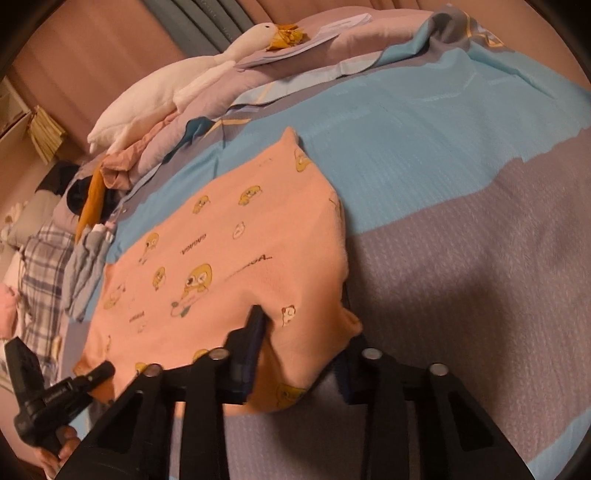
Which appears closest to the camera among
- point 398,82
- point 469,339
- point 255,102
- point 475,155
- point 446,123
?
point 469,339

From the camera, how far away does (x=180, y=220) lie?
23.5 cm

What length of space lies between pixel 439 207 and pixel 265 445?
0.565 feet

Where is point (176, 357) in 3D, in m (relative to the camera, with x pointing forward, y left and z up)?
(0.134, 0.084, -0.073)

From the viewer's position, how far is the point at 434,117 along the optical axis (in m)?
0.152

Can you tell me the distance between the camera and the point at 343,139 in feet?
0.623

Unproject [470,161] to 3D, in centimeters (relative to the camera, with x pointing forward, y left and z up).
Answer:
(11.7, -12.6, 6.6)

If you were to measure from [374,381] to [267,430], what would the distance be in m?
0.075

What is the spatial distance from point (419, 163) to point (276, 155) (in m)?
0.127

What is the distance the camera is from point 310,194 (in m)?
0.146

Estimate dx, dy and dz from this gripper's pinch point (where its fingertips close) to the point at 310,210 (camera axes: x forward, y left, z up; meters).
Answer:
(0.008, -0.008, 0.063)

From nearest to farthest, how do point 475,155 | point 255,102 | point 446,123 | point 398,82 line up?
point 475,155, point 446,123, point 398,82, point 255,102

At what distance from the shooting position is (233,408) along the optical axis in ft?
0.337

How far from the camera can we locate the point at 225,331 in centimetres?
12.6

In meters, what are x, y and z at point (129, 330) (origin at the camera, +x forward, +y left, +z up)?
(0.179, 0.169, -0.078)

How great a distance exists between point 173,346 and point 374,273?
5.70 inches

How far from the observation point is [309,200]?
0.144m

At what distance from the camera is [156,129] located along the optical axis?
20.21 inches

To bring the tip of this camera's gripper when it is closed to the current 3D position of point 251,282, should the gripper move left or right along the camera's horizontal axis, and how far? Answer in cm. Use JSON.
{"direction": "left", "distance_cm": 2.5}

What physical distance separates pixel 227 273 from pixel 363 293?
0.293 ft

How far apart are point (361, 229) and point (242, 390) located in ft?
0.366

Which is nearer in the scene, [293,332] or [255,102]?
[293,332]

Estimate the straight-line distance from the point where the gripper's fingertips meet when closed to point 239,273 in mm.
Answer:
43

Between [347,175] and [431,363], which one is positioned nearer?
[431,363]

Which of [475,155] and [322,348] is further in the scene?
[475,155]

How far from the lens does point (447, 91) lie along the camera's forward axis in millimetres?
160

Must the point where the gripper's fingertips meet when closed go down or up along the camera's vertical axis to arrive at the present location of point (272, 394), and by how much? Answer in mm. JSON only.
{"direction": "down", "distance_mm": 30}
